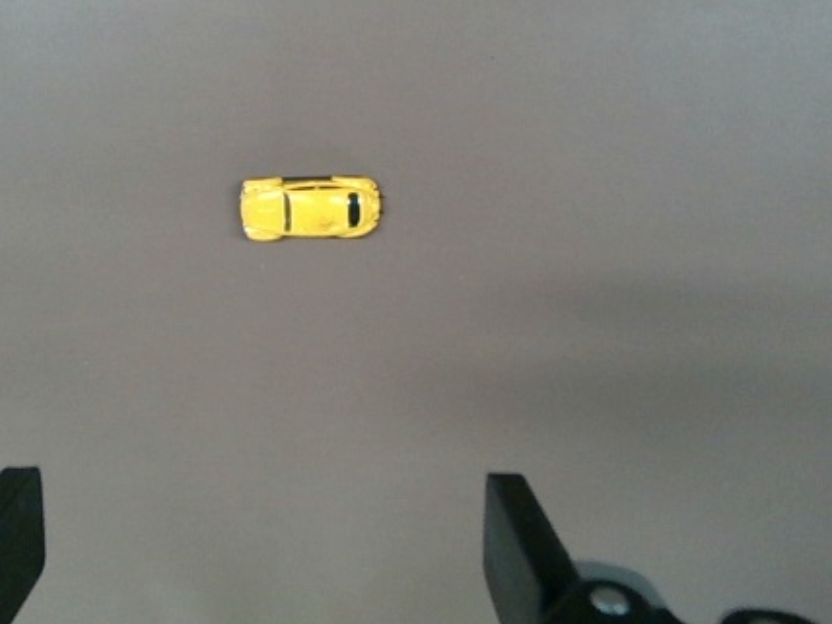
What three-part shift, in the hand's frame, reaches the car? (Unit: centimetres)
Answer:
0.6 to the right; 1.8 up; 40.0 forward
